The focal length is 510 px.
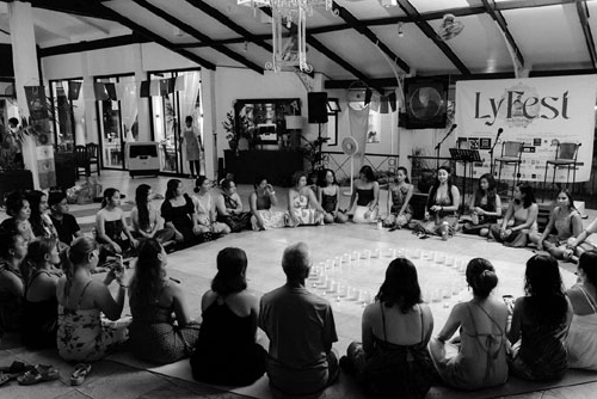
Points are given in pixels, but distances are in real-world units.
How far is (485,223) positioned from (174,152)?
9838 mm

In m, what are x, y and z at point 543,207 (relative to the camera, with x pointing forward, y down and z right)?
(7.03, 0.11, 3.44)

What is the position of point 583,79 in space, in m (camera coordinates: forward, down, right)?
(8.80, -2.10, 4.98)

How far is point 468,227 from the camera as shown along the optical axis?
7.11 metres

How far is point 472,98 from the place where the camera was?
10140 mm

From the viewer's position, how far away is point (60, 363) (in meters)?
3.41

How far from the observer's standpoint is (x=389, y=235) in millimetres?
7096

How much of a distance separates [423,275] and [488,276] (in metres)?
2.52

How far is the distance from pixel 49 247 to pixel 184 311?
1017 mm

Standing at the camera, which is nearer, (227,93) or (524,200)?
(524,200)

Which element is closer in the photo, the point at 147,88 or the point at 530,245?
the point at 530,245

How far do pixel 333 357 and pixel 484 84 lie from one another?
8.36 metres

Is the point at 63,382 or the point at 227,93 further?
the point at 227,93

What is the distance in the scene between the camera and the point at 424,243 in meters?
6.68

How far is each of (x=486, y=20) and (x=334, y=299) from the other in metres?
6.06

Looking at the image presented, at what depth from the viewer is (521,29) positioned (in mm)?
8475

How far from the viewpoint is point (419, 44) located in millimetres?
9859

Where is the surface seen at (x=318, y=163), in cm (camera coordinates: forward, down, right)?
(1254, -89, 49)

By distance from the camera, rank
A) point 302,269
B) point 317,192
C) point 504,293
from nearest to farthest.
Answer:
point 302,269 → point 504,293 → point 317,192

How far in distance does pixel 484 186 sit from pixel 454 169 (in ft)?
11.9

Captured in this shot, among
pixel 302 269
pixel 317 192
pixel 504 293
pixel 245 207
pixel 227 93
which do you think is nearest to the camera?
pixel 302 269

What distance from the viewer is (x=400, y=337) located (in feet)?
8.95

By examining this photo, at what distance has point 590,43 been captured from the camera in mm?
8226
